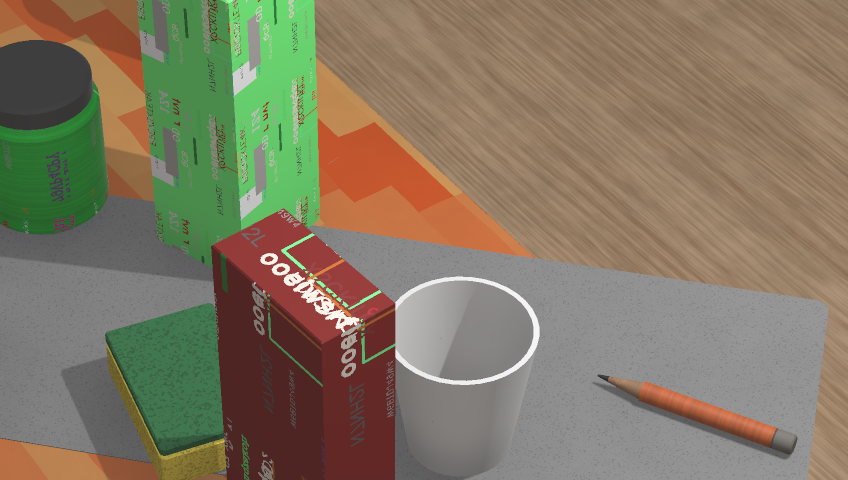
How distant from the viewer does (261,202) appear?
1.374m

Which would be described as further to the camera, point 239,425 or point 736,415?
point 736,415

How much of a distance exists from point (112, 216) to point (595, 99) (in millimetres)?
1348

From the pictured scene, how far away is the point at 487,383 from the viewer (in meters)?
1.226

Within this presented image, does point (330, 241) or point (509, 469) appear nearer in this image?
point (509, 469)

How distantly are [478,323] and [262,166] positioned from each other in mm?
161

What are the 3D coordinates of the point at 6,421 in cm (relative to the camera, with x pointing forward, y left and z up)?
(131.5, 22.8, -9.9)

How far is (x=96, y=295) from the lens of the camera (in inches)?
54.70

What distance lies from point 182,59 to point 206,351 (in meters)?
0.159

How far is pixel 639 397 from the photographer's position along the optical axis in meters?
1.324

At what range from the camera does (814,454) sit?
2.324 meters

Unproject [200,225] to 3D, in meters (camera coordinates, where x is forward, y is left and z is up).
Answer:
(1.389, 0.129, 0.008)

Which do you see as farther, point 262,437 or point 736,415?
point 736,415

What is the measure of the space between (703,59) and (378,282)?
4.739 feet

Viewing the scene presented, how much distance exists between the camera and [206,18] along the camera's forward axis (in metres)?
1.279

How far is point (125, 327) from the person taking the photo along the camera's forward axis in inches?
52.19

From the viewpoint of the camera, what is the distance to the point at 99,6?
1.596 metres
